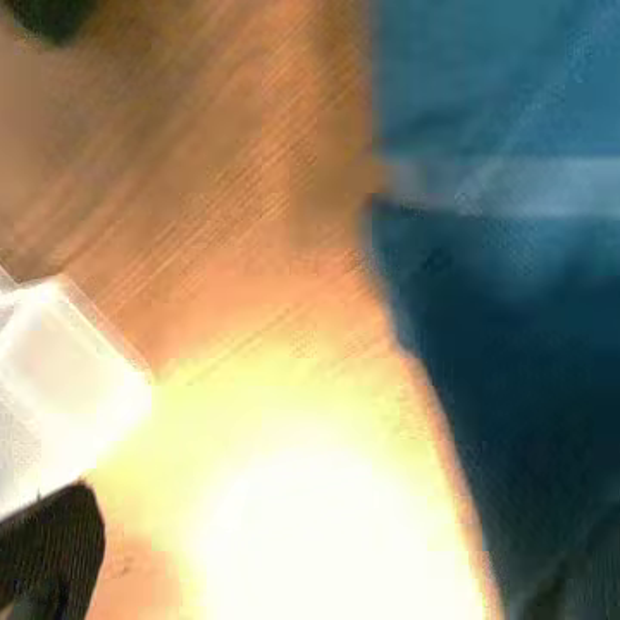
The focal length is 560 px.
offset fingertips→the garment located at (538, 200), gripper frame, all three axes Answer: right by 5.0 centimeters, up by 3.1 centimeters, forward by 9.2 centimeters
